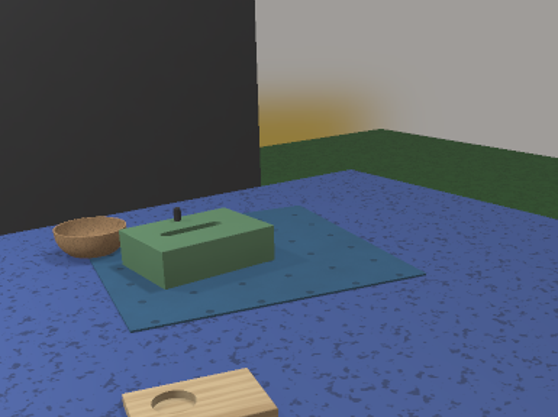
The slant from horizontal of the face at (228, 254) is 90°.
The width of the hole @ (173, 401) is 29 mm.
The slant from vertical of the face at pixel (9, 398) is 90°.
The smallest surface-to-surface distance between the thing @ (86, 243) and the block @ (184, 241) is 24 mm.
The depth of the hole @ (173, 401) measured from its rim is 6 mm.
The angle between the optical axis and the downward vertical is 75°.
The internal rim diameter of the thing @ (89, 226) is 72 mm.
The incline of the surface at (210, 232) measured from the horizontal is 2°.
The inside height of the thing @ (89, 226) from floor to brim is 20 mm.
